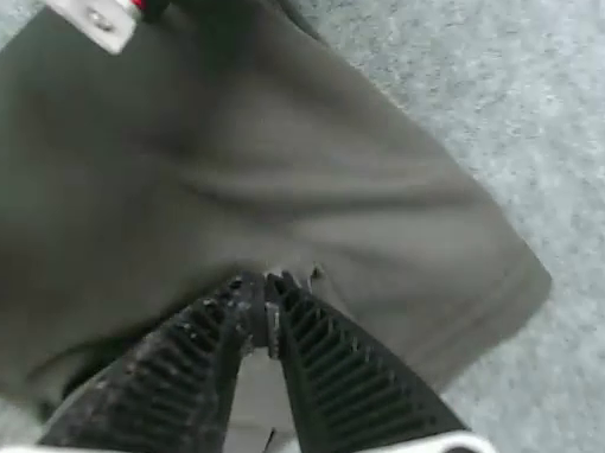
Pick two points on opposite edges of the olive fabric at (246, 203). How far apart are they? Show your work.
Actual size ≈ 16.7 cm
Opposite edges: (42, 413), (366, 81)
Size in pixels = √((366 − 42)² + (413 − 81)²) = 464 px
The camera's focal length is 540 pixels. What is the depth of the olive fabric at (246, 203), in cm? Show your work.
Depth = focal length × actual size / size in pixels = 540 × 16.7 / 464 = 19.4 cm
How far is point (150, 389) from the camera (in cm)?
9.1
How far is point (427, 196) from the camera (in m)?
0.205
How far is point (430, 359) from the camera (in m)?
0.215
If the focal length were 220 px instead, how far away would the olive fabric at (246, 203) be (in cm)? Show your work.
Depth = focal length × actual size / size in pixels = 220 × 16.7 / 464 = 7.9 cm
